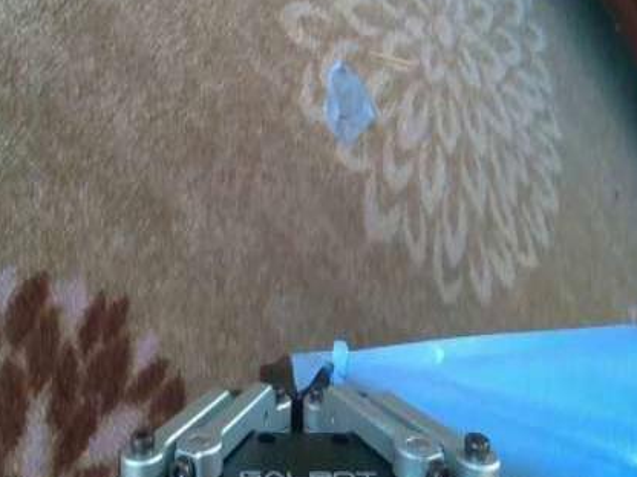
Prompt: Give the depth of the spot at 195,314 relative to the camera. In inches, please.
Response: about 12.8 in

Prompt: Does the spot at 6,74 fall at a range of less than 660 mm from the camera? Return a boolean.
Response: true

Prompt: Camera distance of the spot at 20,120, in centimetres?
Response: about 27.5 cm

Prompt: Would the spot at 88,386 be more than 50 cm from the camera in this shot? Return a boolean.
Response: false

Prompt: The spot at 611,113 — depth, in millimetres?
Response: about 781 mm

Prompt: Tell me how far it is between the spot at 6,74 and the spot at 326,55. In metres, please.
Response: about 0.258 m

